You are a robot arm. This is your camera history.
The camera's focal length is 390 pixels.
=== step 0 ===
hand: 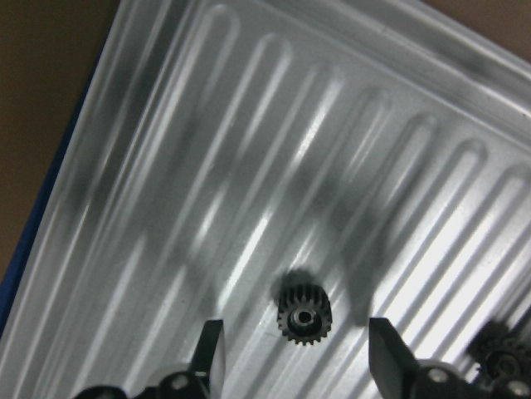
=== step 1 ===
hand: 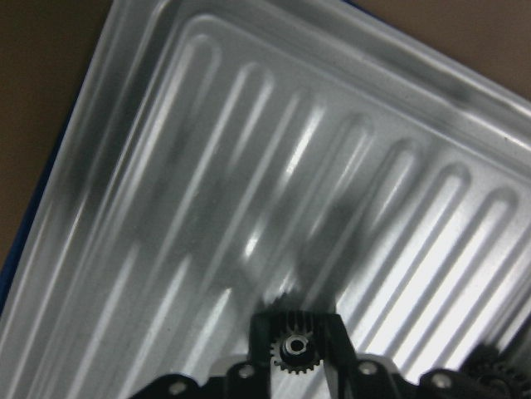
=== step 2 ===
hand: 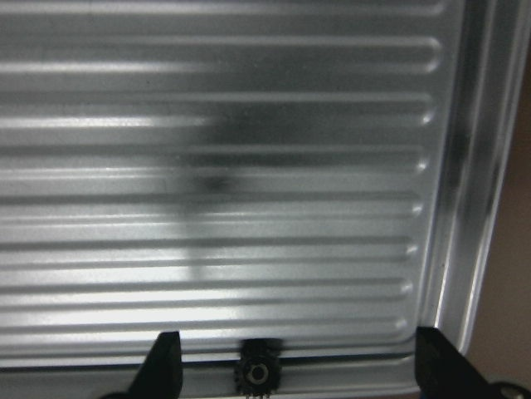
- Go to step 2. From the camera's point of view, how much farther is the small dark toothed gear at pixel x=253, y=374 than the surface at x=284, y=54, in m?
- Relative to the surface at x=284, y=54, the small dark toothed gear at pixel x=253, y=374 is further back by 0.031 m.
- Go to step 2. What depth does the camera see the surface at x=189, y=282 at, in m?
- The surface at x=189, y=282 is at a depth of 0.172 m.
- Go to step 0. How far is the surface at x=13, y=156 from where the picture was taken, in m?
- The distance from the camera to the surface at x=13, y=156 is 0.153 m.
